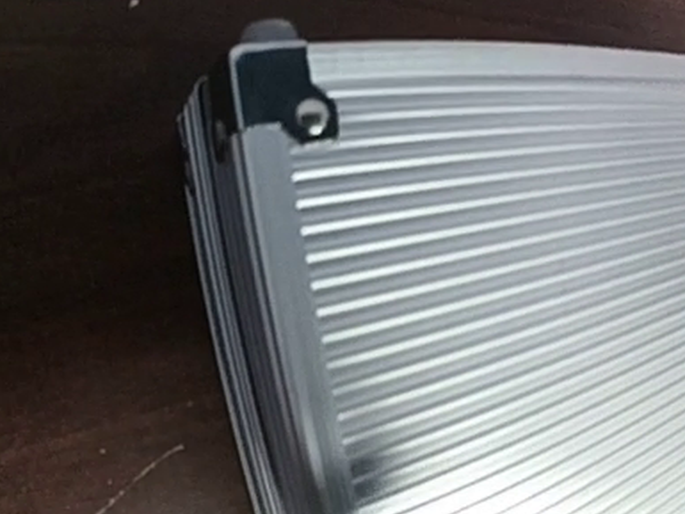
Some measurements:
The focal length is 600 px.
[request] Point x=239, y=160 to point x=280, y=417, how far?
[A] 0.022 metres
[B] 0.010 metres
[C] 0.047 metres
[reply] [C]
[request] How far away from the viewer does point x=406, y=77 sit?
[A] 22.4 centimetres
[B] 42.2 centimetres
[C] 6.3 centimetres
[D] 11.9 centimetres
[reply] [D]
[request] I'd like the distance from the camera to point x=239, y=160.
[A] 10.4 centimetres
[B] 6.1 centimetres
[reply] [A]
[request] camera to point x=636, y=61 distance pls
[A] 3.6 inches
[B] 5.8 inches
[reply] [B]
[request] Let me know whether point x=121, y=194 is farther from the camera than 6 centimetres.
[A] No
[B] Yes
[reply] [B]
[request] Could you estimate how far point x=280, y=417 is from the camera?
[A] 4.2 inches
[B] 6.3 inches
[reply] [A]
